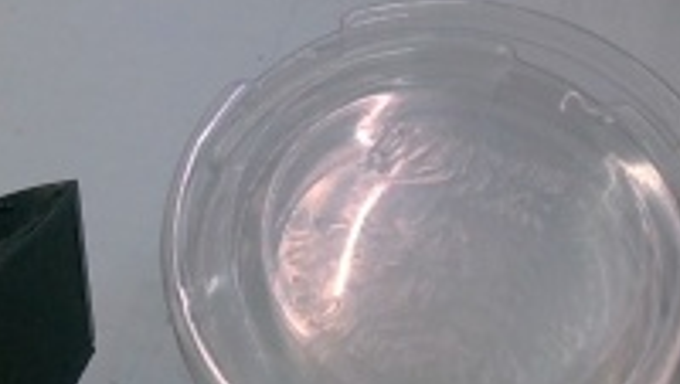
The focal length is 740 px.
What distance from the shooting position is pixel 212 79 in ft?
1.002

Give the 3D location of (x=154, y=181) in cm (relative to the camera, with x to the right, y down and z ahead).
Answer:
(-7.1, -0.4, 28.1)

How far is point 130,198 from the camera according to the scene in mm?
278

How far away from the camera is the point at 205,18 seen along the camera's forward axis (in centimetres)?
32.3

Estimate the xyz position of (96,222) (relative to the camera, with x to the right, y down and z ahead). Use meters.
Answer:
(-0.091, 0.012, 0.273)

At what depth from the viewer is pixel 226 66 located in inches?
12.19

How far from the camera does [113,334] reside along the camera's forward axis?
9.86 inches

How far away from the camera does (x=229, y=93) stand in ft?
0.989

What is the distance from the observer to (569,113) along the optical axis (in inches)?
3.87

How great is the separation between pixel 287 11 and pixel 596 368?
26.3 cm

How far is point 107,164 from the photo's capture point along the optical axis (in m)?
0.286

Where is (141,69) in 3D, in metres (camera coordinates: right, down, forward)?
(-0.084, -0.051, 0.310)

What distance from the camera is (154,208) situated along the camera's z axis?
0.275 meters
